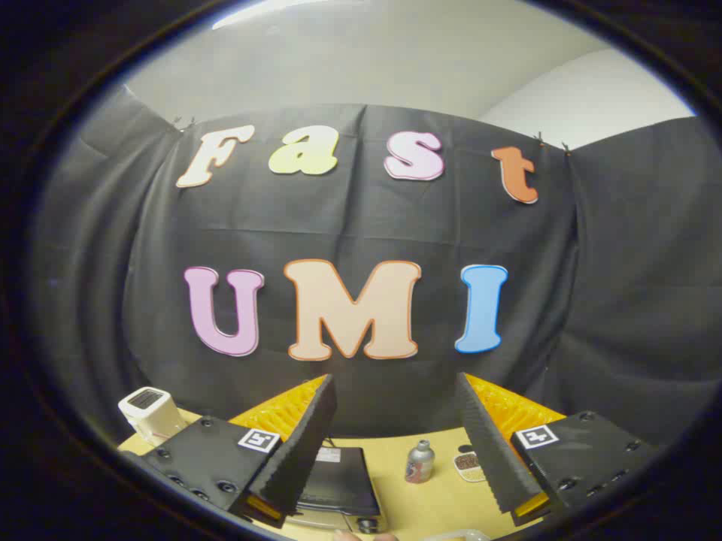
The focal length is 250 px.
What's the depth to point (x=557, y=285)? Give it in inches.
Around 27.2 in.
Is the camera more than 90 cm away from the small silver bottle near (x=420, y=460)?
No.
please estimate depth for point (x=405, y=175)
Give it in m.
Around 0.689 m.
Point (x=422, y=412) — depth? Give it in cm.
Around 61.9 cm.
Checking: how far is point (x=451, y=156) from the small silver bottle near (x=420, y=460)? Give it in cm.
Around 98.4 cm.
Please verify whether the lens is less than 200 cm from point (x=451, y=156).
Yes.
